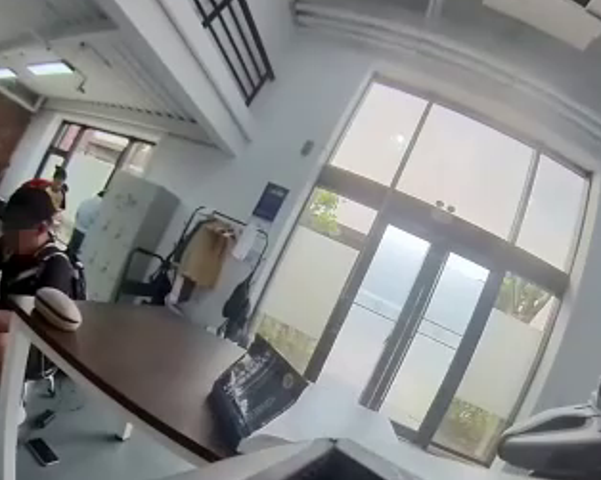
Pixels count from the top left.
**Question:** Next, the distance between the surface at [339, 358] and the surface at [464, 423].
Options: 176 cm | 592 cm | 1088 cm | 323 cm
**Answer:** 176 cm

**Question:** From the camera's point of view, is the surface at [337, 31] or the surface at [178, 412] farther away?
Options: the surface at [337, 31] | the surface at [178, 412]
**Answer:** the surface at [337, 31]

**Question:** Of the surface at [188, 207] and the surface at [464, 423], which lies nearer to the camera?
Options: the surface at [464, 423] | the surface at [188, 207]
**Answer:** the surface at [464, 423]

**Question:** Is the surface at [437, 438] at less than 120 cm from the camera?
Options: No | Yes
**Answer:** No

**Question:** Say how far the surface at [178, 412] is from the surface at [337, 31].
Options: 496 cm | 949 cm
**Answer:** 496 cm

**Question:** From the camera, how far is the surface at [561, 438]?
Options: 24 cm | 15 cm
**Answer:** 15 cm

**Question:** Q: distance between the surface at [561, 438] and the surface at [188, 207]?
Options: 169 cm | 263 cm | 639 cm | 410 cm
**Answer:** 410 cm

